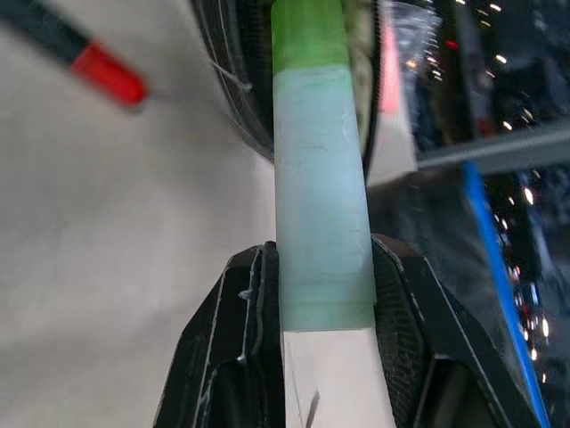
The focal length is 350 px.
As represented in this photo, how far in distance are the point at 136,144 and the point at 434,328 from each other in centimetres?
16.4

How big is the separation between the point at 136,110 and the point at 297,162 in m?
0.121

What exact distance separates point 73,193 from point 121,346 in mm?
72

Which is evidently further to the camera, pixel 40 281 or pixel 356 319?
pixel 40 281

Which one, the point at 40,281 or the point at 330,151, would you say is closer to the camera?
the point at 330,151

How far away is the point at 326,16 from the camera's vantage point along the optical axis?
109 millimetres

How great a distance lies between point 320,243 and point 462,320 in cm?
3.6

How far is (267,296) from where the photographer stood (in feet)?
0.235

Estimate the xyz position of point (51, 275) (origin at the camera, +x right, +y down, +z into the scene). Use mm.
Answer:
(-93, 24, 139)

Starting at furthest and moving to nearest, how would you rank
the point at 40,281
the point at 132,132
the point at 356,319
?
the point at 132,132 > the point at 40,281 > the point at 356,319

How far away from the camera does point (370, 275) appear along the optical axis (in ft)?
0.280

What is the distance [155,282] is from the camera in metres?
0.176

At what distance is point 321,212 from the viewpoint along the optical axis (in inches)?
3.54

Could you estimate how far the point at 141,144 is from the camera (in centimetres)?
17.9

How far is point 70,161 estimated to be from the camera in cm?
15.2

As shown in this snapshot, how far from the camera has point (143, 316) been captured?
168 mm

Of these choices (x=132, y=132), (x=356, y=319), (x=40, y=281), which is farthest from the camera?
(x=132, y=132)

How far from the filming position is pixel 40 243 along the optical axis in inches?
5.41

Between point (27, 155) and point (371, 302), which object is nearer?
point (371, 302)

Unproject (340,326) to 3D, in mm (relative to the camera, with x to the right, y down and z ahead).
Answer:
(14, 26, 81)

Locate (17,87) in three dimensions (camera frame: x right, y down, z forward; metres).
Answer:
(-0.107, -0.051, 0.139)

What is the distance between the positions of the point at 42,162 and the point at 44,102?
0.088 ft

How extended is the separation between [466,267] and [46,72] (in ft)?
0.982
